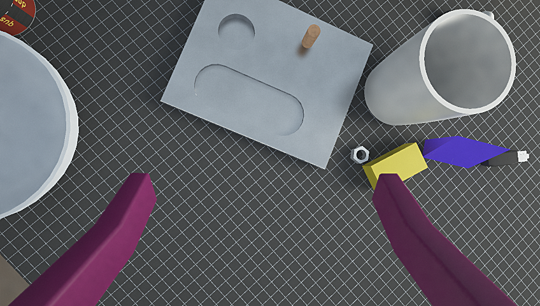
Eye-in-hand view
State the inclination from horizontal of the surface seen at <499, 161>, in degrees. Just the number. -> 2
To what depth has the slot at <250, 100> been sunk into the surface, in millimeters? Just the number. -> 4
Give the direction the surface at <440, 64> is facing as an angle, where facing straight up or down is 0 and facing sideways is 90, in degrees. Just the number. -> 87
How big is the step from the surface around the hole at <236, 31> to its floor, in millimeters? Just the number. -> 8
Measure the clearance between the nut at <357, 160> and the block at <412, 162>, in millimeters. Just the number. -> 4
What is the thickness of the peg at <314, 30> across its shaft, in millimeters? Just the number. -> 12
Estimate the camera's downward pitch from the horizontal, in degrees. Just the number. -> 83
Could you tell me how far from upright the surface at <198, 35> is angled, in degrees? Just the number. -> 90
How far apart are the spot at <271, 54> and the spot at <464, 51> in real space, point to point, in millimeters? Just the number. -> 174
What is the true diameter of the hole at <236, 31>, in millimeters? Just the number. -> 36
